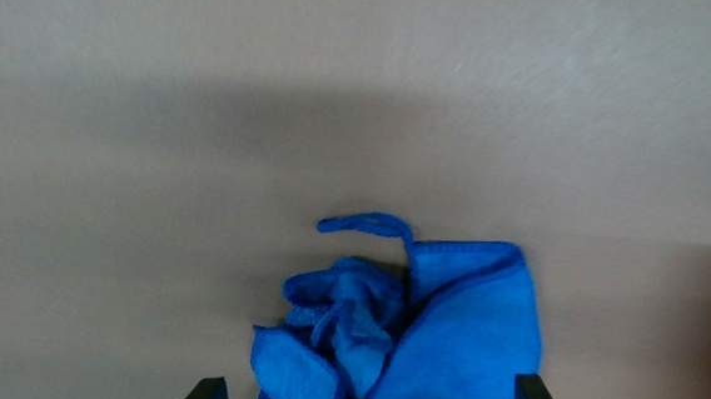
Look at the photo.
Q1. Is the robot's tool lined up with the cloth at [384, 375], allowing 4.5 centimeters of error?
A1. Yep

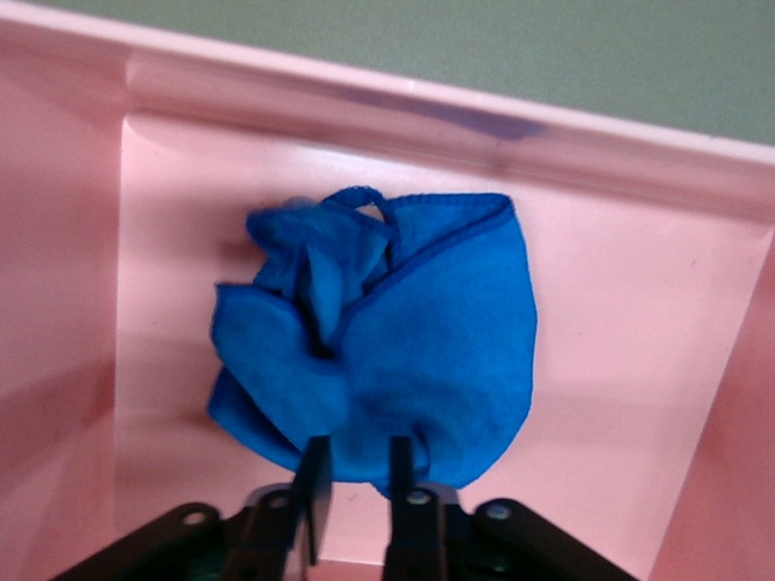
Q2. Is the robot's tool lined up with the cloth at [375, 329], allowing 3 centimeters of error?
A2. Nope

